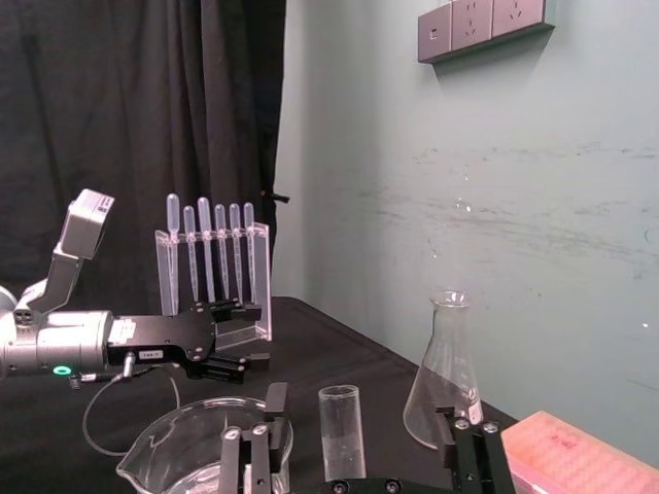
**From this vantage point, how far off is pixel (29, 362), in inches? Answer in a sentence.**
Its depth is about 14 in.

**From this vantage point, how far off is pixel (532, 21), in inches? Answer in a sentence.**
Its depth is about 24 in.

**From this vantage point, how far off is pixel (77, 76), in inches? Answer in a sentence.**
Its depth is about 41 in.

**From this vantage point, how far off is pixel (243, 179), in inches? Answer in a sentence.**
Its depth is about 38 in.

